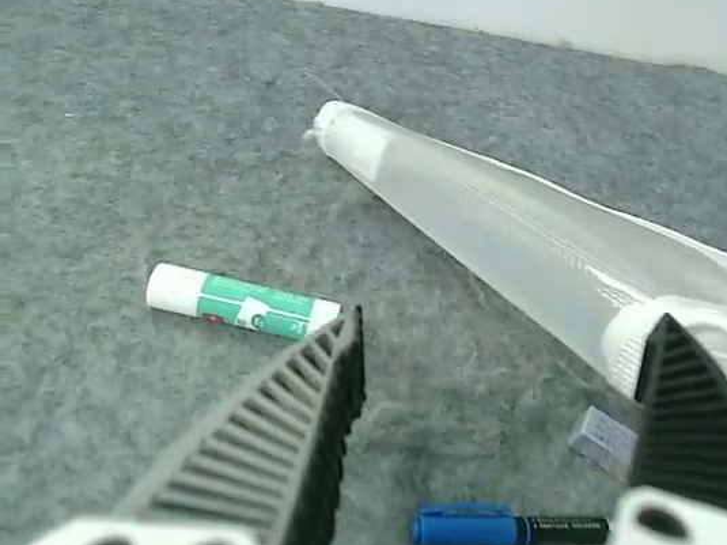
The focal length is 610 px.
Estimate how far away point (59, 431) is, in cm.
24.2
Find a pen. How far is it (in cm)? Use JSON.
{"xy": [511, 528], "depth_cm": 24.7}
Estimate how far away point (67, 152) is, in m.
0.322
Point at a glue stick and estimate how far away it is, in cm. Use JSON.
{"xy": [242, 302], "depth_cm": 27.6}
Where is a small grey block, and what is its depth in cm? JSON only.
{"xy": [601, 436], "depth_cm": 27.5}
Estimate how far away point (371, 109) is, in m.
0.389
